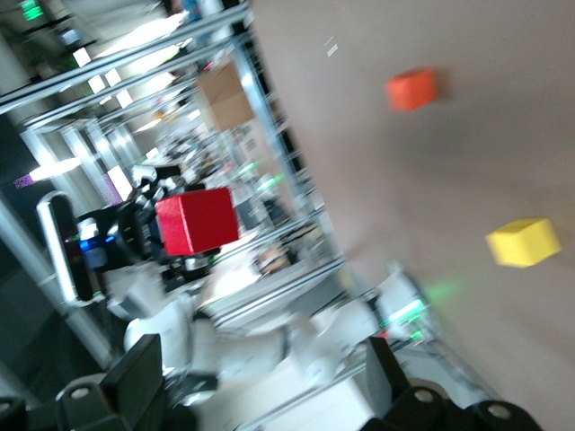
How much do the fingers need to go left or right to get in line with the red block seen at column 196, row 220? Left 63 millimeters.
How far away from the viewer does the red block seen at column 196, row 220 sit? Approximately 279 millimeters.
